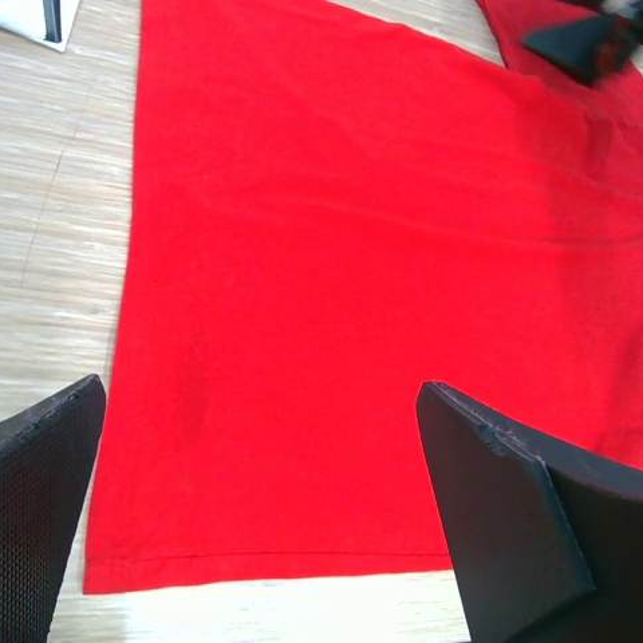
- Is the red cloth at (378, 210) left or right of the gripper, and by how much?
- Right: 0.090 m.
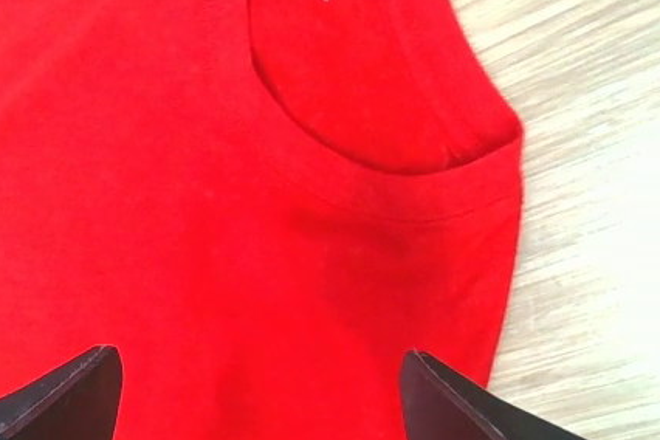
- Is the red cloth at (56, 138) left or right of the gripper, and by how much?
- Left: 0.104 m.
